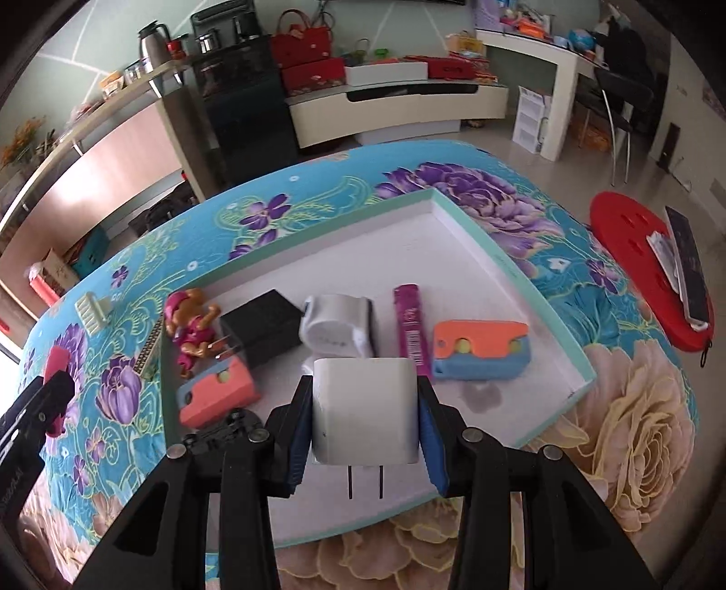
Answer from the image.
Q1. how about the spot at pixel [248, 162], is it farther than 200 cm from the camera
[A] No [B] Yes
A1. A

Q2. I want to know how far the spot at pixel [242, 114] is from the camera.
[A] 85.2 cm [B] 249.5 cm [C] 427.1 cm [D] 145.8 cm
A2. A

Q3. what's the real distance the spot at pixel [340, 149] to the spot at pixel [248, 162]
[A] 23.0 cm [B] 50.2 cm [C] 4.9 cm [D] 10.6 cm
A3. B

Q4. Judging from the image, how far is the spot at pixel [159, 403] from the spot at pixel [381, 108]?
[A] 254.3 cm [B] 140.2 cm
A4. B

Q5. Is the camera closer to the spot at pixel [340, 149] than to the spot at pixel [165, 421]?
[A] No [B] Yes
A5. A

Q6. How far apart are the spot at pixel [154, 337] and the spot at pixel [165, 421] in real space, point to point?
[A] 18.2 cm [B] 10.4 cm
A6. B

